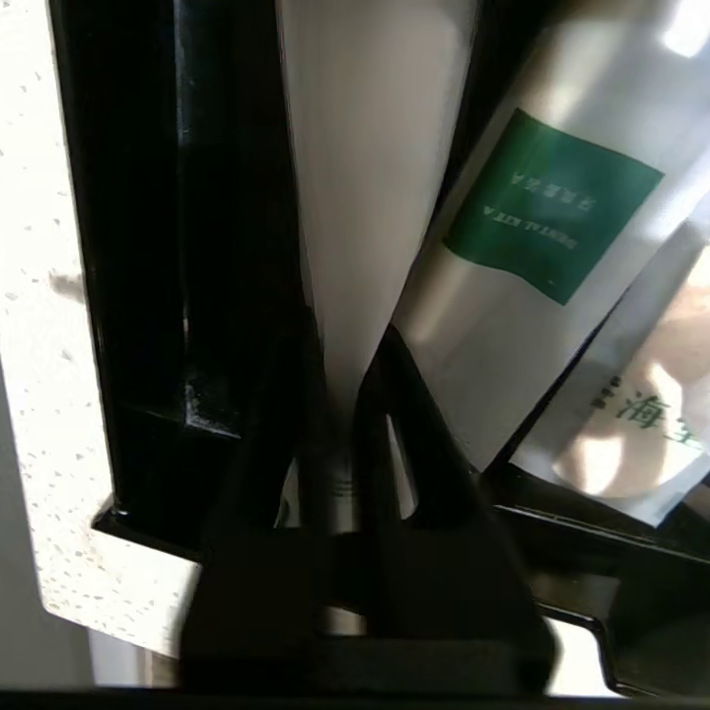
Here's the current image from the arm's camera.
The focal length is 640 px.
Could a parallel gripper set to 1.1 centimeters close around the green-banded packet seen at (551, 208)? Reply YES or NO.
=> NO.
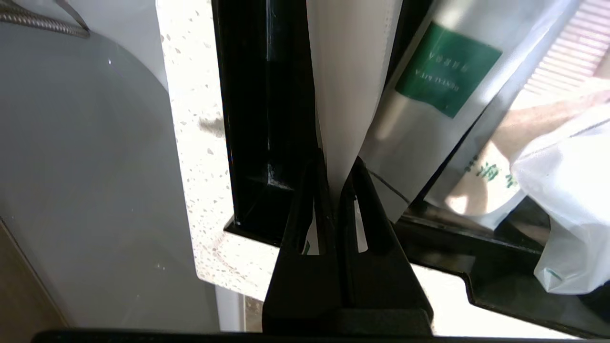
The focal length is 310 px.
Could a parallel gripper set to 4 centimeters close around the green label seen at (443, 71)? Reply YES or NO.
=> YES.
